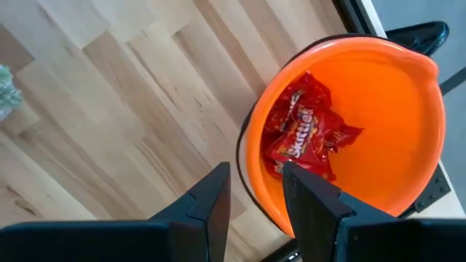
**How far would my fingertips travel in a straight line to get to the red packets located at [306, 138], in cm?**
roughly 15.3 cm

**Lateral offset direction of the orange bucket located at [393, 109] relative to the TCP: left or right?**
right

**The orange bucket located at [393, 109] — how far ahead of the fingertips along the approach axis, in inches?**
roughly 4.9 in

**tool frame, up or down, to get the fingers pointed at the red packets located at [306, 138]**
down

